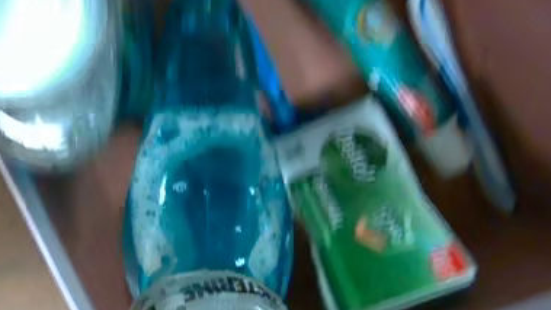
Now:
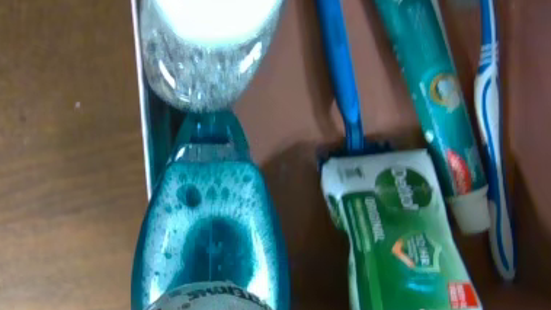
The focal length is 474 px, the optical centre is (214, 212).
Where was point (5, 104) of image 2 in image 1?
out of view
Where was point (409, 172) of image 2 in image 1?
[356, 130]
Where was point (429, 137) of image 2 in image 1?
[374, 79]
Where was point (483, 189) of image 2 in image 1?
[452, 120]
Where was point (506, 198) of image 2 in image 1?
[482, 119]
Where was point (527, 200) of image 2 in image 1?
[504, 119]
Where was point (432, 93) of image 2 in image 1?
[362, 30]
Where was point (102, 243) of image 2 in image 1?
[51, 292]
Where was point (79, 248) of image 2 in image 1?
[28, 303]
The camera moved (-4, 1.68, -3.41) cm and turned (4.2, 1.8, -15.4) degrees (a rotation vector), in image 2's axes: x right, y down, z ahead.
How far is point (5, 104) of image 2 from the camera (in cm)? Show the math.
Same point in image 1: out of view, so can't triangulate
Depth by eye ≈ 27.1 cm
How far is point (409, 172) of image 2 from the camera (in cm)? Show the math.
Same point in image 1: (356, 130)
Lens distortion: small
Corrected for the turn = (356, 130) rotated by (-4.2, -1.8, 15.4) degrees = (351, 203)
Shift in x = 351 − 409 = -58 px
Pixels from centre = 351 − 214 = 137 px
Depth = (focal length × move right − pixels from centre × move ahead) ÷ shift = (474 × (-4) − 137 × (-3.41)) ÷ (-58) = (-1896 − (-467.17)) ÷ (-58) = -1428.83 ÷ (-58) = 24.6 cm
